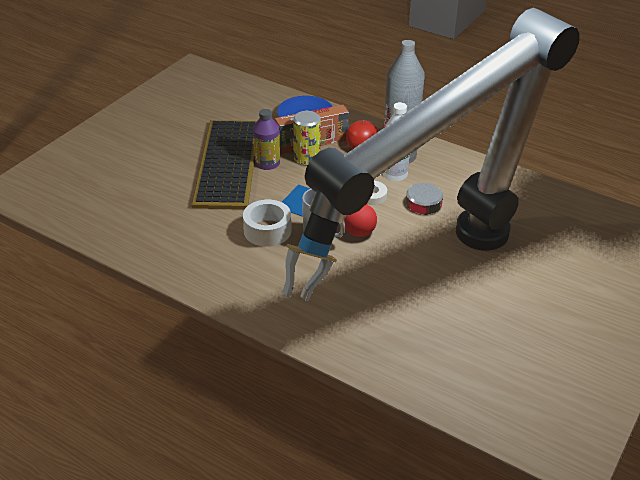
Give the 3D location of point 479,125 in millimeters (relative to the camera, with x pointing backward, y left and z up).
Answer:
(-3397, -628, 451)

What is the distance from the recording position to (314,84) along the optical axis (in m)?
3.625

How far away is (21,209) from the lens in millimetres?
1999

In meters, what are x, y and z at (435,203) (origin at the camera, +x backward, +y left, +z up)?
(-1.976, -0.265, 0.084)

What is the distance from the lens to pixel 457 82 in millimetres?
1629

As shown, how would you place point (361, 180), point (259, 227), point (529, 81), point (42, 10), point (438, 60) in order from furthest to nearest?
point (42, 10) → point (438, 60) → point (259, 227) → point (529, 81) → point (361, 180)

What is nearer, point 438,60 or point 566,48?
point 566,48

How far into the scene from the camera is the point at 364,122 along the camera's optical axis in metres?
2.148

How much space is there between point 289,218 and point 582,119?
1.941 m

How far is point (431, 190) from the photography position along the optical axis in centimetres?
200.8

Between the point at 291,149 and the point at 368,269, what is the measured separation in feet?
1.543

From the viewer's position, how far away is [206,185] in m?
2.051

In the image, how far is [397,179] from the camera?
209.0 centimetres

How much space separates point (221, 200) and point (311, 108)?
1.534 feet

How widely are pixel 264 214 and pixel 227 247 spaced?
12.3 cm

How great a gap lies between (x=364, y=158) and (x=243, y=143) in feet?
2.181

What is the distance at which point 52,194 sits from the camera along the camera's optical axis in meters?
2.042

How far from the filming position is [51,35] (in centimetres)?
393.5

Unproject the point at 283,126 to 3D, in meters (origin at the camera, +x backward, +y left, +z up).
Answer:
(-2.123, 0.090, 0.279)

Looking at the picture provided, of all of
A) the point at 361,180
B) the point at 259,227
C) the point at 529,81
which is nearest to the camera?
the point at 361,180

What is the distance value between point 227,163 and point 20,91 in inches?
71.49

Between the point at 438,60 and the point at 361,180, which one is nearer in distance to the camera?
the point at 361,180

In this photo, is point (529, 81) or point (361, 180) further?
point (529, 81)
